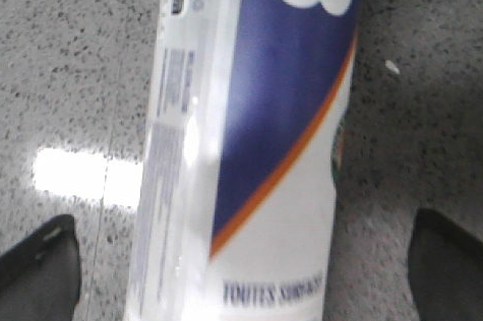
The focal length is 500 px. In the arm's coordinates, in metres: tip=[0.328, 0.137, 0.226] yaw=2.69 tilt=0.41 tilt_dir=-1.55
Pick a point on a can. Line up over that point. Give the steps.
Can: pixel (269, 115)
Going straight down, the gripper lands at: (283, 213)
Error right in the image: about -0.003 m
Error up in the image: about 0.032 m
Image right, in the arm's axes = (cos(yaw), sin(yaw)) = (cos(2.69), sin(2.69)) = (-0.900, 0.436)
Image up, in the arm's axes = (-sin(yaw), cos(yaw)) = (-0.436, -0.900)
Move = error right * image right + error up * image up = -0.003 * (-0.900, 0.436) + 0.032 * (-0.436, -0.900) = (-0.011, -0.030) m
New position = tip + move = (0.328, 0.137) + (-0.011, -0.030) = (0.317, 0.107) m
Length of the move = sqrt((-0.011)^2 + (-0.030)^2) = 0.032 m
Already lined up (within 0.02 m)? 0.032 >= 0.02, so no
